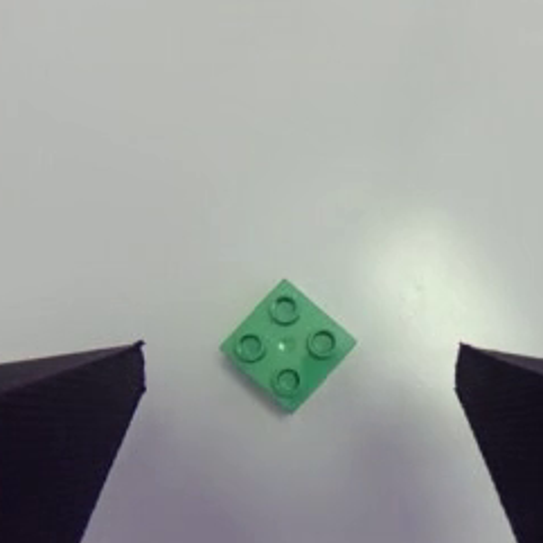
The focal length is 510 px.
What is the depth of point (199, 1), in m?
0.223
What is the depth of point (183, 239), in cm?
18.8
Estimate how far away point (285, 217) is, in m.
0.189
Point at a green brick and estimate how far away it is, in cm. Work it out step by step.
Position in the image: (289, 343)
Edge pixels: (253, 384), (320, 309)
Apparent span = √((320 − 253)² + (384 − 309)²) = 101 px
Real span ≈ 3.2 cm
Depth = focal length × real span ÷ apparent span = 510 × 3.2 ÷ 101 = 16.2 cm
